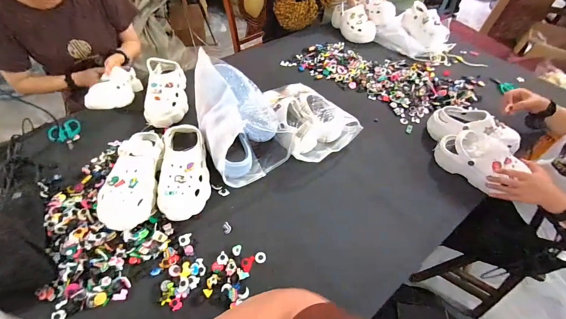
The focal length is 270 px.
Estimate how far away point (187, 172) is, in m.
0.661
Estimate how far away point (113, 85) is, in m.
0.844
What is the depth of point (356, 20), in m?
1.185
